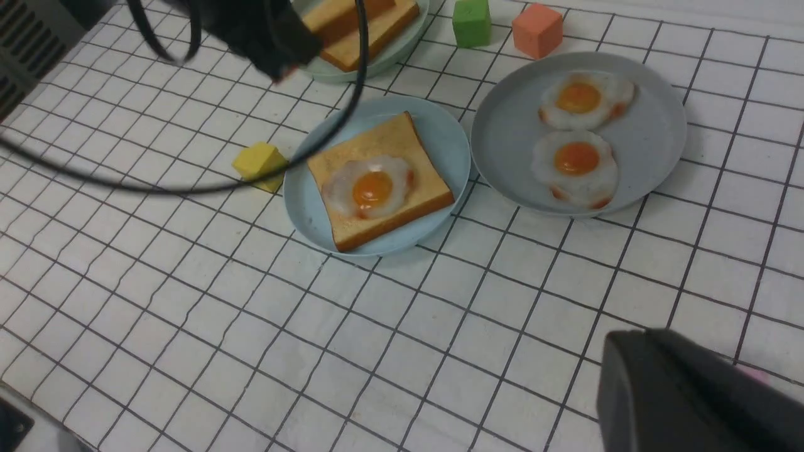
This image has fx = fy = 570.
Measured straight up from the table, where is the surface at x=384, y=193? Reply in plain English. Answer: The surface at x=384, y=193 is 1.0 inches above the table.
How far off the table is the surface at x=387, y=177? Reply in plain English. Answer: Relative to the table, the height of the surface at x=387, y=177 is 0.9 inches.
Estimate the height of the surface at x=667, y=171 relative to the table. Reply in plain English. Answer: Measured up from the table, the surface at x=667, y=171 is at 0.6 inches.
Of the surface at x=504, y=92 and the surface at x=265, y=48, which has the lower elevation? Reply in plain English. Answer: The one that's lower is the surface at x=504, y=92.
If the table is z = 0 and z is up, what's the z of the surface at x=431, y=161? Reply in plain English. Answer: Measured up from the table, the surface at x=431, y=161 is at 0.7 inches.
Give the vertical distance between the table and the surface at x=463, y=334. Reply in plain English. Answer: The surface at x=463, y=334 is 0.0 inches above the table.
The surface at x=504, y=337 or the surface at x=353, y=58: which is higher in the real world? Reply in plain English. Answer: The one that's higher is the surface at x=353, y=58.
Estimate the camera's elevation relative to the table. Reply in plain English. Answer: The lens's height over the table is 17.1 inches.
